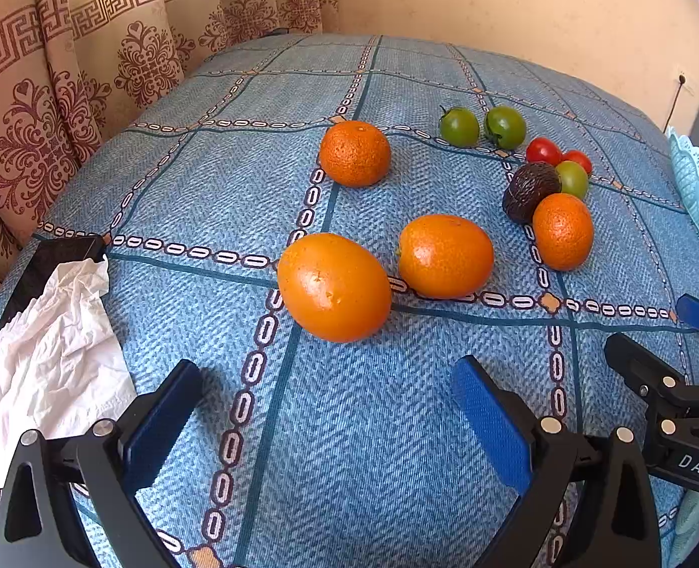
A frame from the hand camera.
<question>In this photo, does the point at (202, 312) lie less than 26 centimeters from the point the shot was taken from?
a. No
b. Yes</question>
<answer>b</answer>
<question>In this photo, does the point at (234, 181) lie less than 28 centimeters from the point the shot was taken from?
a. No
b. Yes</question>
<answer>b</answer>
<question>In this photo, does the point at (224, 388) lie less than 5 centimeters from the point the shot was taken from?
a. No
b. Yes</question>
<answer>a</answer>
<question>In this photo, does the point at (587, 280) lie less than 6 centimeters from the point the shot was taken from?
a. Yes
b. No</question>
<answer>b</answer>
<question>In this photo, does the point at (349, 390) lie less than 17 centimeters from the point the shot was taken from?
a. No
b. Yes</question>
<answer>b</answer>
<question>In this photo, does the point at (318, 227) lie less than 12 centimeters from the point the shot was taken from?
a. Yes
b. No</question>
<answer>b</answer>
